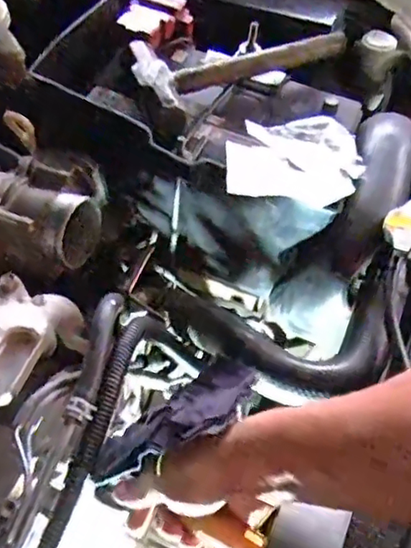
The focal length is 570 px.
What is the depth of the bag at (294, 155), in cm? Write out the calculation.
Edge pixels: (226, 169), (365, 166)
Physical span across the line of sight ≈ 13.9 cm
Apparent span = √((365 - 226)² + (169 - 166)²) = 139 px
Depth = focal length × physical span / apparent span = 570 × 13.9 / 139 = 57.0 cm
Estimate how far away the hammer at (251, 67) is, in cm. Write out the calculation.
Edge pixels: (134, 63), (341, 52)
Physical span across the line of sight ≈ 23.9 cm
Apparent span = √((341 - 134)² + (63 - 52)²) = 207 px
Depth = focal length × physical span / apparent span = 570 × 23.9 / 207 = 65.8 cm
